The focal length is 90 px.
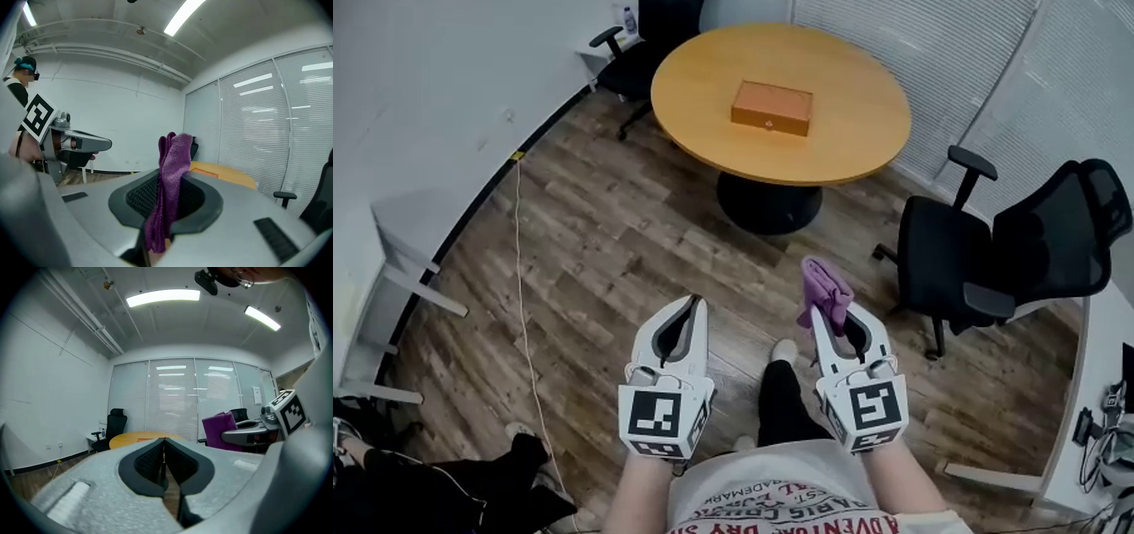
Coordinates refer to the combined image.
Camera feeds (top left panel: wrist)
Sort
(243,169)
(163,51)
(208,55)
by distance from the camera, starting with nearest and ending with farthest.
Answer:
(243,169) → (208,55) → (163,51)

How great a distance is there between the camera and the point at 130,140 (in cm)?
209.0

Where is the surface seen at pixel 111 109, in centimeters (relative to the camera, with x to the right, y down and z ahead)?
(-134.8, -55.5, 184.2)

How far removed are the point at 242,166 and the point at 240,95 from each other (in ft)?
3.871

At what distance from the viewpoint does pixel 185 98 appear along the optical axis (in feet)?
8.128

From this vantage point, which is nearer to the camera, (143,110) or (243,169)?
(243,169)

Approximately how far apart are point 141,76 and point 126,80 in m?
0.460

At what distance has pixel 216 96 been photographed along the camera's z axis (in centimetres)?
156.4

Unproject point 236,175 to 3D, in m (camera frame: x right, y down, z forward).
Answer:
(0.833, 0.517, 0.803)

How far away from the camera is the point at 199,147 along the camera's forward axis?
188.5 centimetres

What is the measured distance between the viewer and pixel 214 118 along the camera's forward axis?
5.229 feet

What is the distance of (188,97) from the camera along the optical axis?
2.395 m

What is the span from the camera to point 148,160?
2.316 m

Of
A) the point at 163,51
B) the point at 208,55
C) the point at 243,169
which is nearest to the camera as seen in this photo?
the point at 243,169

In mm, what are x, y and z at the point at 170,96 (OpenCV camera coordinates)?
(128, -1138, 2519)

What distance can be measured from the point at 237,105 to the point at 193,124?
1.143 metres

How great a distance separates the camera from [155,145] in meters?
2.378

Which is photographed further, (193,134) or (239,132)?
(193,134)

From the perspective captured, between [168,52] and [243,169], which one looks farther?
[168,52]

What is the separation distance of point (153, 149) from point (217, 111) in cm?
184.8

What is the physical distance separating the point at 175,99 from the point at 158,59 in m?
1.382

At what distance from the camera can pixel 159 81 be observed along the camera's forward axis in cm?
234.5

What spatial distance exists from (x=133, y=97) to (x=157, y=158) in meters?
1.777
